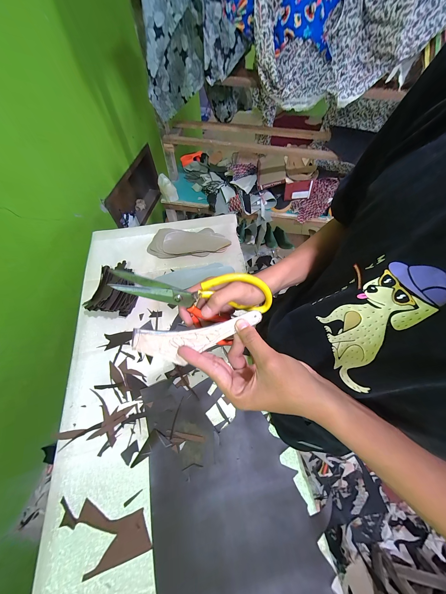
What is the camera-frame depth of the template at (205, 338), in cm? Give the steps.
Opposite edges: (132, 341), (260, 321)
Physical size across the view ≈ 15.7 cm
Size in pixels = √((260 − 132)² + (341 − 321)²) = 130 px
Focal length ≈ 200 px
Distance = focal length × physical size / size in pixels = 200 × 15.7 / 130 = 24.2 cm
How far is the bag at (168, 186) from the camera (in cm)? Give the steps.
Opposite edges: (162, 173), (172, 202)
Physical size across the view ≈ 16.7 cm
Size in pixels = √((172 − 162)² + (202 − 173)²) = 31 px
Distance = focal length × physical size / size in pixels = 200 × 16.7 / 31 = 107.7 cm
